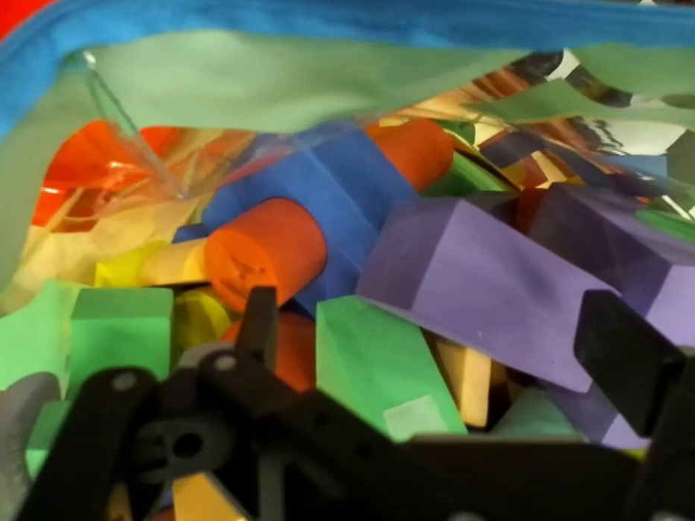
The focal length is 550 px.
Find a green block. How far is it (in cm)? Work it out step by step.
Pixel: (373, 349)
Edge pixels: (316, 321), (465, 426)
Span in the image = sqrt((465 - 316)^2 + (426 - 321)^2) = 182 px
True span ≈ 6.2 cm
Distance = focal length * true span / span in the image = 550 * 6.2 / 182 = 18.7 cm
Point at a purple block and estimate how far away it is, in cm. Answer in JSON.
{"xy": [484, 281], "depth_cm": 16.7}
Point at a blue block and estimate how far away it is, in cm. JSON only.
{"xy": [335, 185], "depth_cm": 19.7}
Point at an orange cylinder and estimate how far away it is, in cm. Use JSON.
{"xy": [291, 237], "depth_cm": 20.2}
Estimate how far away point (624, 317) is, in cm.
13.8
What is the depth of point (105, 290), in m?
0.22
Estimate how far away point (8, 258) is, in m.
0.14
